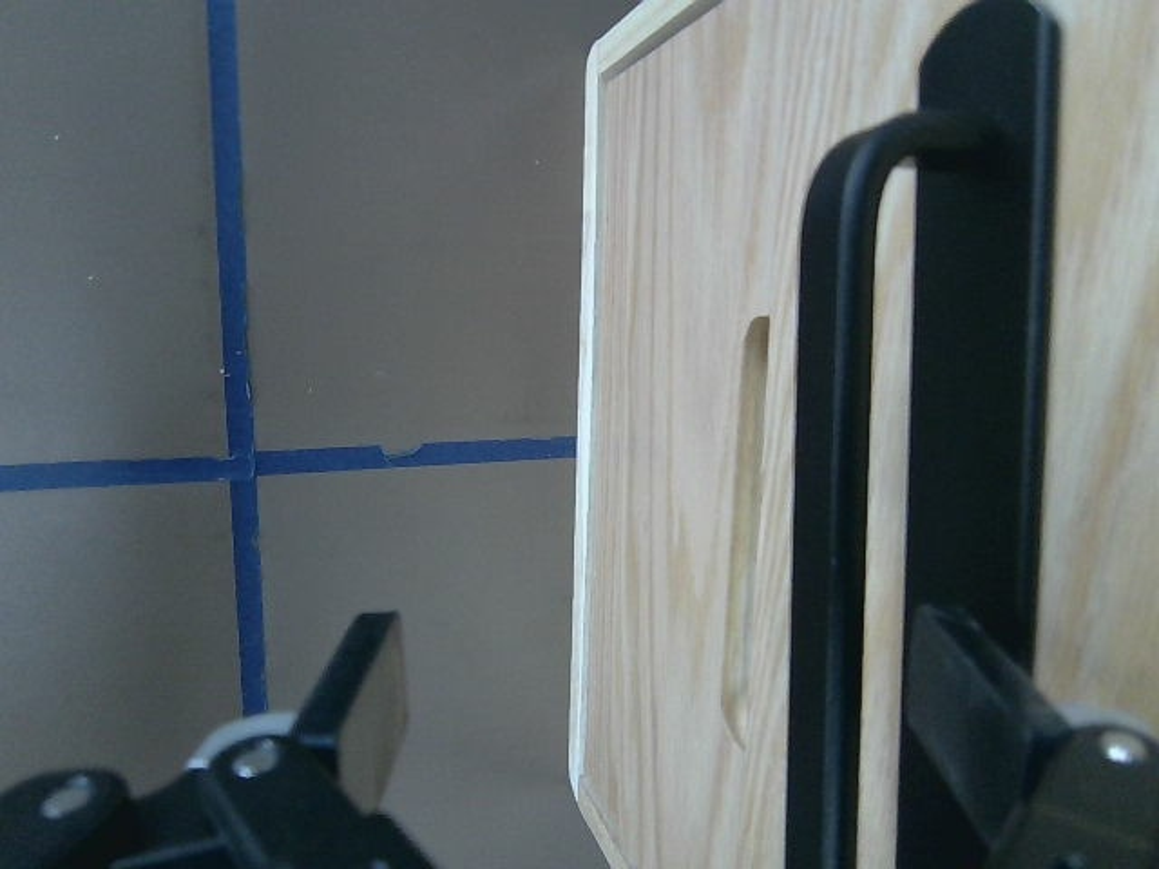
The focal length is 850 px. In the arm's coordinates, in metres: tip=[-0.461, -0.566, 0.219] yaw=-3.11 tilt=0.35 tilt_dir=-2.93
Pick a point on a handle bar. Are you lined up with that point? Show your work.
Handle bar: pixel (824, 542)
Where the gripper would land: (462, 458)
Gap right in the picture ≈ 0.020 m
Gap up in the picture ≈ 0.022 m (measured in the arm's xy plane; from this camera angle, the point appears below the landing spot)
Picture right, in the arm's axes = (cos(yaw), sin(yaw)) = (cos(-3.11), sin(-3.11)) = (-1.000, -0.032)
Picture up, in the arm's axes = (-sin(yaw), cos(yaw)) = (0.032, -1.000)
Move = gap right × picture right + gap up × picture up = 0.020 × (-1.000, -0.032) + 0.022 × (0.032, -1.000) = (-0.019, -0.023) m
Goal = tip + move = (-0.461, -0.566) + (-0.019, -0.023) = (-0.480, -0.589) m
Distance to move = √((-0.019)² + (-0.023)²) = 0.030 m
Lined up (within 0.02 m)? 0.030 ≥ 0.02, so no
